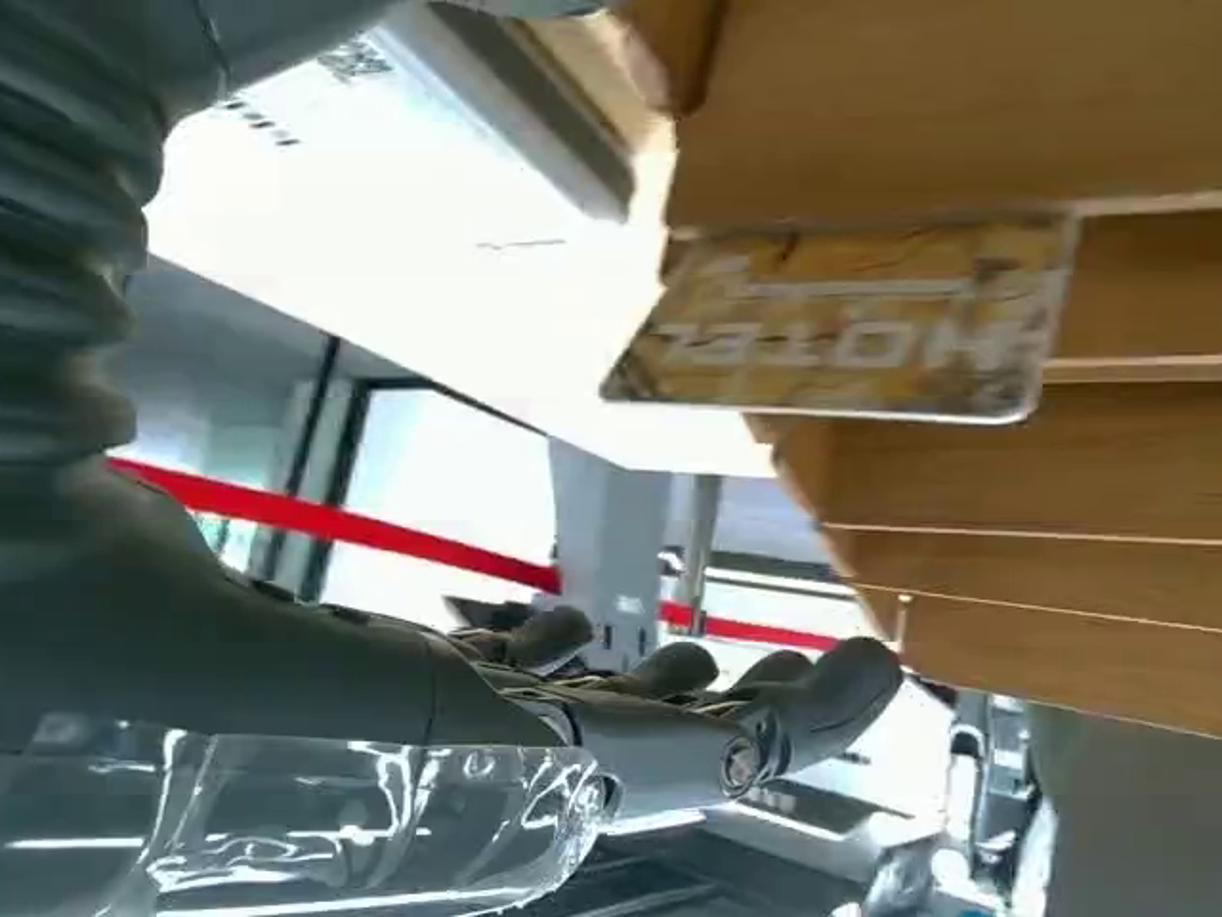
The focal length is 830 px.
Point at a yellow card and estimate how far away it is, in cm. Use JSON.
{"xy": [846, 316], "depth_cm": 10.1}
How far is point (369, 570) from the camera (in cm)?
345.7
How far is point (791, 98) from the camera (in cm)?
12.3
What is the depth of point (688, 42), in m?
0.134
